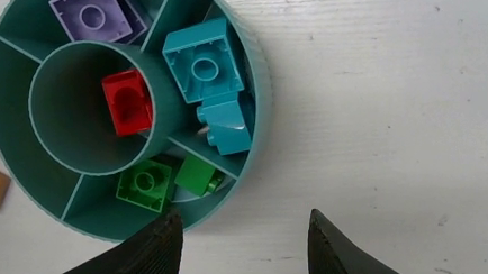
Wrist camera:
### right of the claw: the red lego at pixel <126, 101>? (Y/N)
N

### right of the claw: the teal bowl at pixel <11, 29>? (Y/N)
N

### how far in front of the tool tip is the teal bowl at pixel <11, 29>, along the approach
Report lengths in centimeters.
12.1 centimeters

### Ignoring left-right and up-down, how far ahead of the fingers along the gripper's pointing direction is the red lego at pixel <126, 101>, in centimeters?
8.7 centimeters

